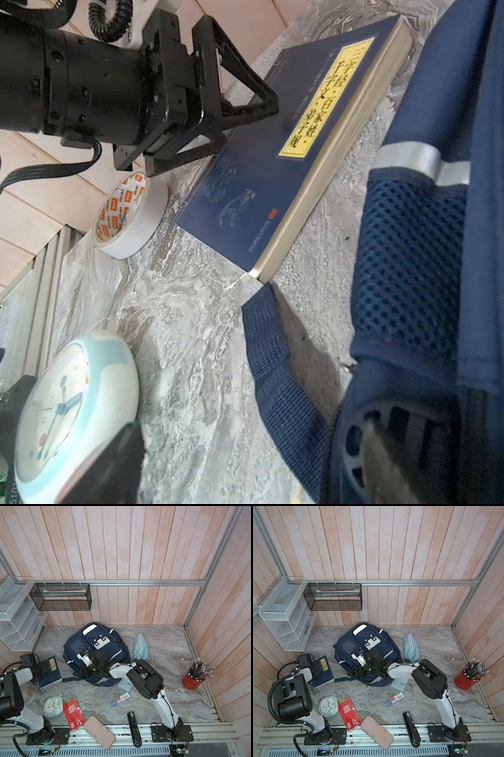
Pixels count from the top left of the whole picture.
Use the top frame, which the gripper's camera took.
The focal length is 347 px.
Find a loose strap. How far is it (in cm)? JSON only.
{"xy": [277, 378], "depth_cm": 17.1}
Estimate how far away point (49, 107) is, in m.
0.189
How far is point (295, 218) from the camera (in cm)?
22.0
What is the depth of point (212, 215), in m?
0.274
